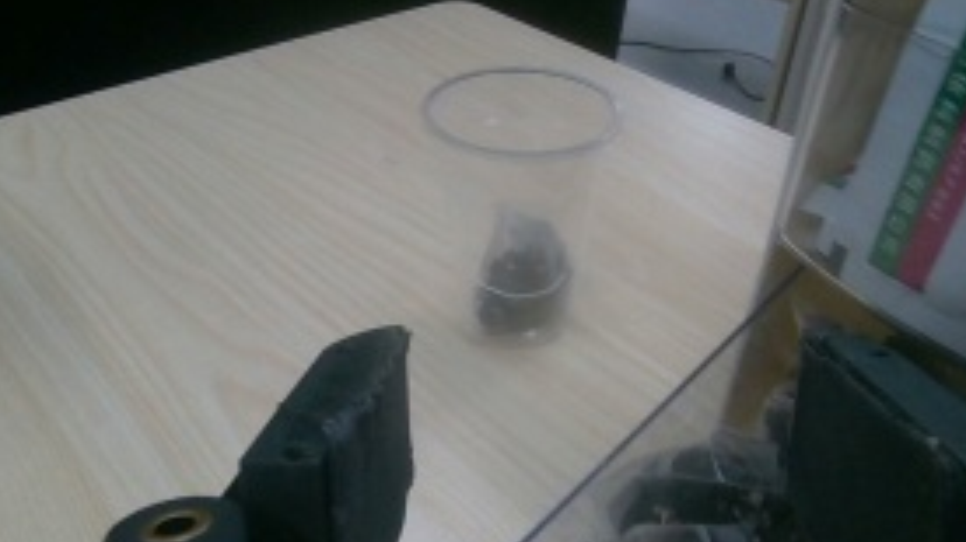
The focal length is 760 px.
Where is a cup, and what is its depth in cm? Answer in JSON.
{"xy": [523, 124], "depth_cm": 28.8}
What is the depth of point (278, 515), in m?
0.07
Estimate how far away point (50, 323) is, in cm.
31.4
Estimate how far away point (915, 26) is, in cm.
14.0
